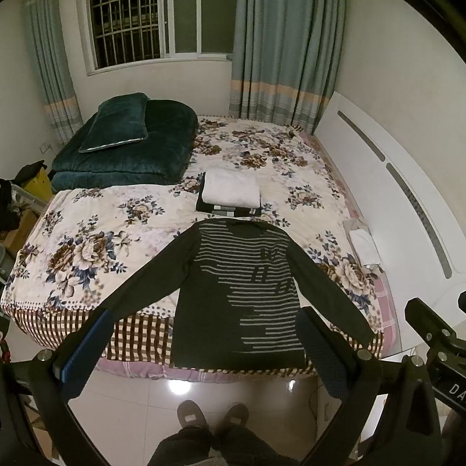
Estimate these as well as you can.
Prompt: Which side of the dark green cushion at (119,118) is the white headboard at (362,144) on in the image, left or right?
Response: Right.

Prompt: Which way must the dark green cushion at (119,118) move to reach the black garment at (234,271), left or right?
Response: Right.

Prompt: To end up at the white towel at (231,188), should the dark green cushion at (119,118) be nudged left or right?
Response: Right.

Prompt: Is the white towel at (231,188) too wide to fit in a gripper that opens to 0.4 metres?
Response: No.

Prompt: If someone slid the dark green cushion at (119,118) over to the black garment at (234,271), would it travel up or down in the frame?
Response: Down.

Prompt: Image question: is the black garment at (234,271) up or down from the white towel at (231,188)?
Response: Down.

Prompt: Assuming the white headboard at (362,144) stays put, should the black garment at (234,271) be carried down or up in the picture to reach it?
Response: Up.

